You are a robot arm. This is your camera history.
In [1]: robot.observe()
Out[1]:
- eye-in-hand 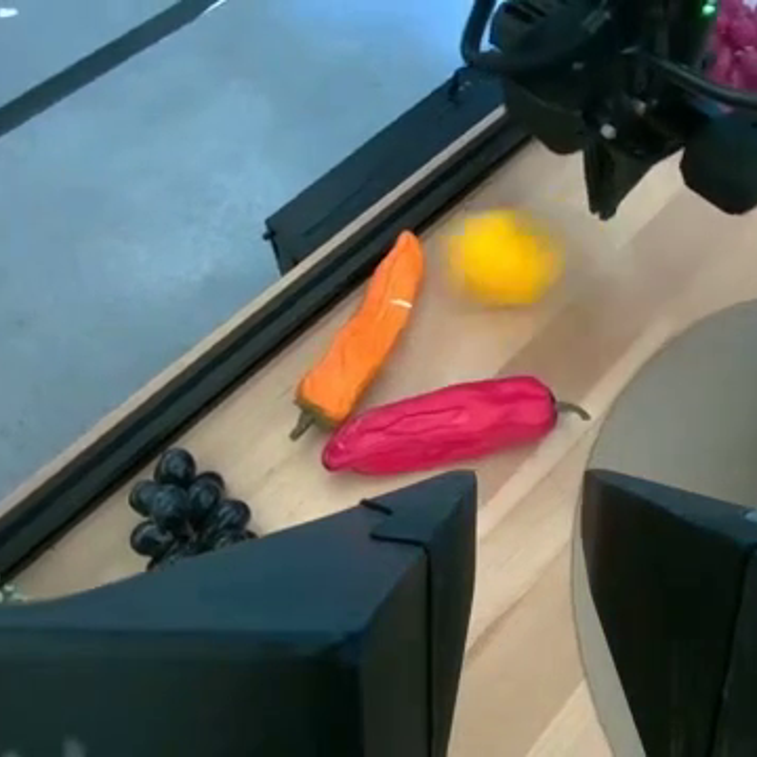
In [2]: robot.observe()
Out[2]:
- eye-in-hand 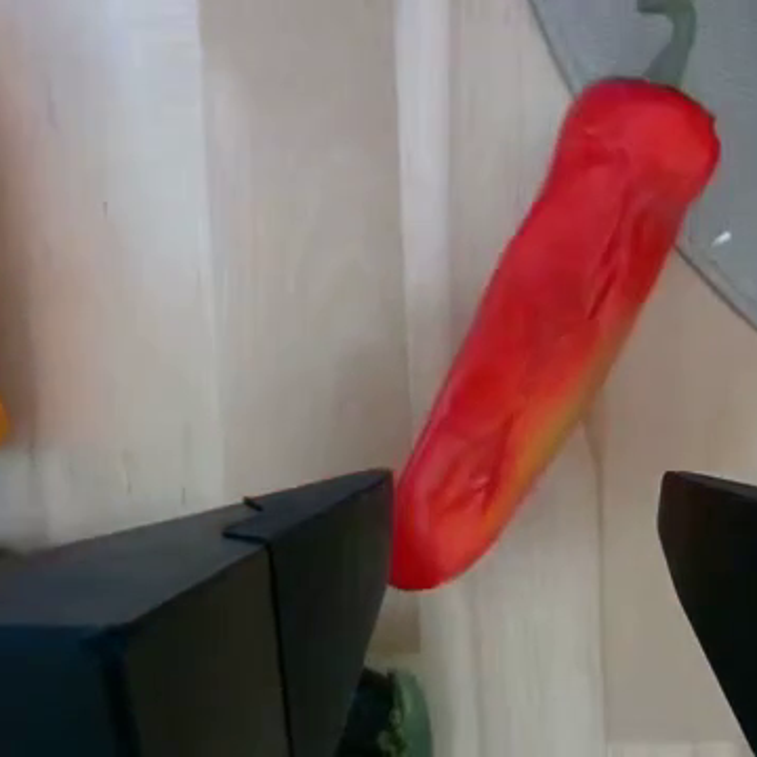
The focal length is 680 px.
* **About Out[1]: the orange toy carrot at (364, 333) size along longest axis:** 129 mm.
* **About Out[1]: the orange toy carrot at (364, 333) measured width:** 33 mm.
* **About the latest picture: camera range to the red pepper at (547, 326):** 136 mm.
